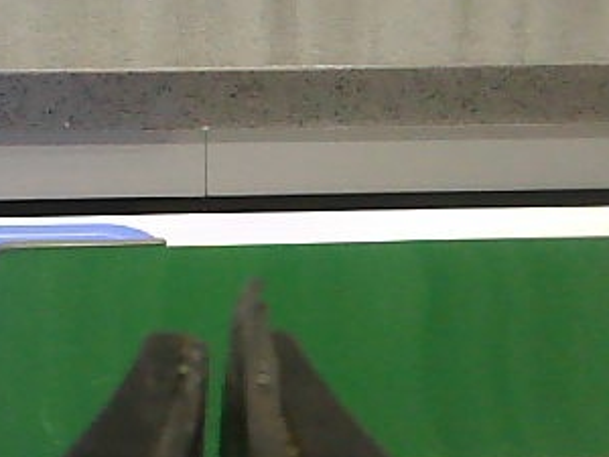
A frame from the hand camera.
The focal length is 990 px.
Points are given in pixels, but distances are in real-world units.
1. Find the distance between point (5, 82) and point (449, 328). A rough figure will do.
33 cm.
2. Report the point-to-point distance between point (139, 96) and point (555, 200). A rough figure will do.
27 cm.
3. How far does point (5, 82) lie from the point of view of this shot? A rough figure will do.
58 cm.
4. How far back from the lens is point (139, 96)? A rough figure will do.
59 cm.
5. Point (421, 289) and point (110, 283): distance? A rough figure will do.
13 cm.
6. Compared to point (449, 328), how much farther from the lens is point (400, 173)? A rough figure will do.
25 cm.
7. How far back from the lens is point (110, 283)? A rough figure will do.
41 cm.
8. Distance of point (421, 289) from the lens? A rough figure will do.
41 cm.
